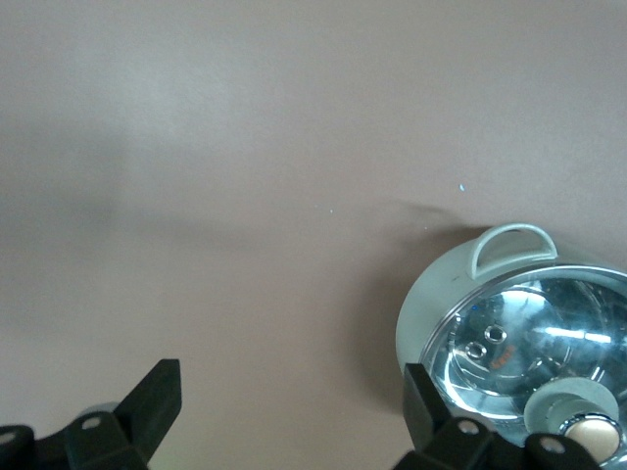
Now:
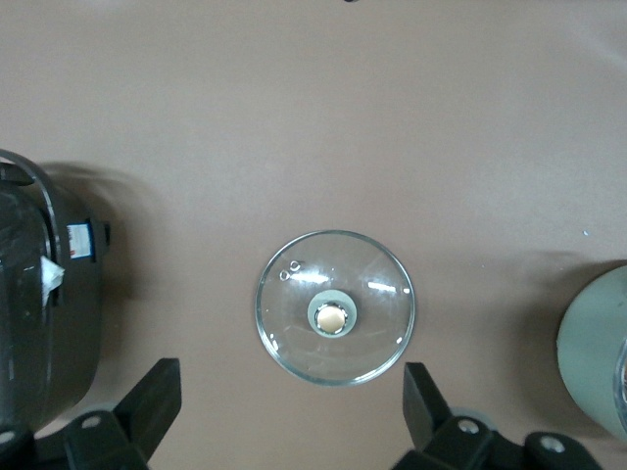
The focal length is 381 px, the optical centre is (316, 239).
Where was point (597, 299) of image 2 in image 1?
[443, 268]
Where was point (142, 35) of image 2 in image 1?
out of view
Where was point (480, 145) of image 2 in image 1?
[347, 51]
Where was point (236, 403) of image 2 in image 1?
[42, 329]
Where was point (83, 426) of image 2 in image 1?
on the gripper
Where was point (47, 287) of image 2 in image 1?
out of view
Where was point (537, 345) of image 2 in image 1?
[383, 313]
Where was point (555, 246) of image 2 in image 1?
[423, 198]
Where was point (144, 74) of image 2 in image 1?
out of view
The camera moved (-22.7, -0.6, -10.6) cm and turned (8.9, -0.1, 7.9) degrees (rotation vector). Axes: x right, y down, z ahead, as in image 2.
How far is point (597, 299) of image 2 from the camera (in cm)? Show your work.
Same point in image 1: (443, 268)
Lens distortion: small
Corrected for the turn = (443, 268) rotated by (-8.9, 0.1, -7.9) degrees = (453, 310)
Shift in x = 453 − 597 = -144 px
Pixels from centre = 453 − 316 = 137 px
Depth = (focal length × move right − pixels from centre × move ahead) / shift = (381 × (-22.7) − 137 × (-10.6)) / (-144) = (-8648.7 − (-1452.2)) / (-144) = -7196.5 / (-144) = 50.0 cm
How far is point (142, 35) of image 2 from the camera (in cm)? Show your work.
Same point in image 1: out of view, so can't triangulate
Estimated depth ≈ 57.5 cm
